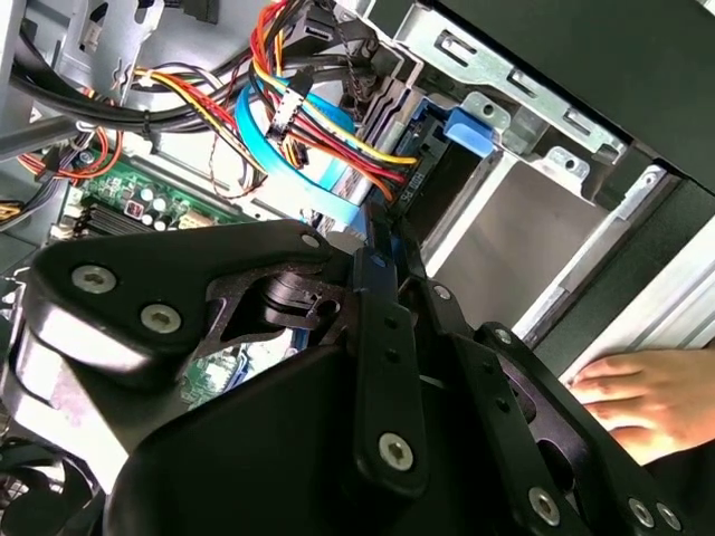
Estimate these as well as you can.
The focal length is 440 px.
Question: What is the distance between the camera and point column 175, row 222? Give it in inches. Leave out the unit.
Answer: 11.7

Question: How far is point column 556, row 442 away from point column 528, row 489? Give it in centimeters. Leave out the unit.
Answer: 3.6

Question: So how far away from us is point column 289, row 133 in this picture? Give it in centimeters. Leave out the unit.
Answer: 14.5

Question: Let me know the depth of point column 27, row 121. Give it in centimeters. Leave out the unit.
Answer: 21.4

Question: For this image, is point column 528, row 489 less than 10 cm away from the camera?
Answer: Yes.

